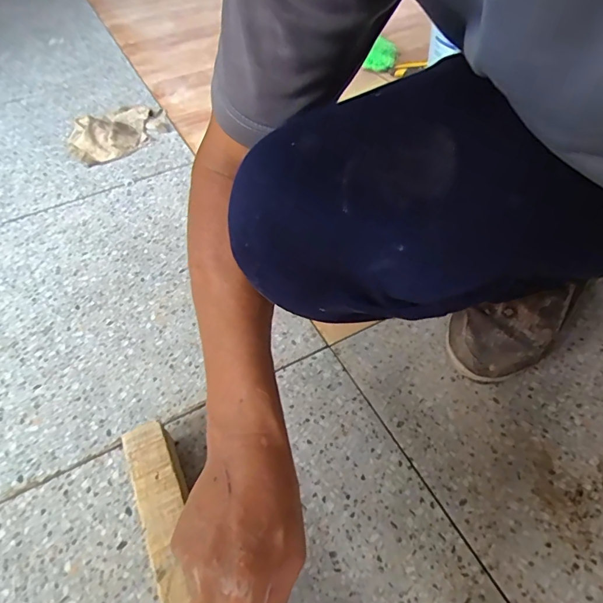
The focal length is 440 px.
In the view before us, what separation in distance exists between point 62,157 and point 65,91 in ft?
1.13

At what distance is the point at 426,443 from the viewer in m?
0.47

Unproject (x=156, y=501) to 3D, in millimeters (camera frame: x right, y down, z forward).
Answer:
(-128, 177, 388)

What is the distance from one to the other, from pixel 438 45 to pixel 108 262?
74.2 centimetres

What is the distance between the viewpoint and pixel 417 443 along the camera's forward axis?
470mm

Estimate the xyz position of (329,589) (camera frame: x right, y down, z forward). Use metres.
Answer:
(0.025, 0.256, 0.389)

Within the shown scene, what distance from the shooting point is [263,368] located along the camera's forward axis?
1.082 ft

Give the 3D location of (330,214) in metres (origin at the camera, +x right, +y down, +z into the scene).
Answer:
(0.016, -0.047, 0.239)

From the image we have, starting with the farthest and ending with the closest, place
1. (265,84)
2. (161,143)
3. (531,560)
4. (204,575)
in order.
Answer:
(161,143) → (531,560) → (265,84) → (204,575)

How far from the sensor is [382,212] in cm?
24.3

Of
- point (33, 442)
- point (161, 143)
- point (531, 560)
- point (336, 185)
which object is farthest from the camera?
point (161, 143)

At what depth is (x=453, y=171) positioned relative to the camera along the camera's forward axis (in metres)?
0.26

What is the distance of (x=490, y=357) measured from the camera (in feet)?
1.61

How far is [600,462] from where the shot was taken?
17.67 inches

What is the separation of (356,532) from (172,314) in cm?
35.8

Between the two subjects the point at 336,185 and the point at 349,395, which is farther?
the point at 349,395

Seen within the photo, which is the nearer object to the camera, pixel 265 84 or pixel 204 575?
pixel 204 575

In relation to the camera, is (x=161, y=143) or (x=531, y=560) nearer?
(x=531, y=560)

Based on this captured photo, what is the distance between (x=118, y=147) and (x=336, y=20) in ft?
2.46

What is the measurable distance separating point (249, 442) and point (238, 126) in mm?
233

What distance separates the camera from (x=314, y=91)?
0.982 feet

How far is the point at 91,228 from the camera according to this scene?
2.399ft

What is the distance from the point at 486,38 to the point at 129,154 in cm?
80.5
